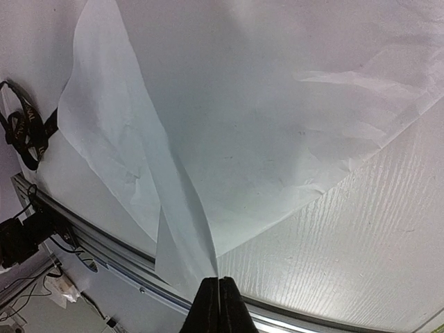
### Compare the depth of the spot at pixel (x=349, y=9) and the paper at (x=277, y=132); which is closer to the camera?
the spot at pixel (x=349, y=9)

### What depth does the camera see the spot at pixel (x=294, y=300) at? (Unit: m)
~0.221 m

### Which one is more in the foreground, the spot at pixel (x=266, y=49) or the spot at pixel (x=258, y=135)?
the spot at pixel (x=266, y=49)

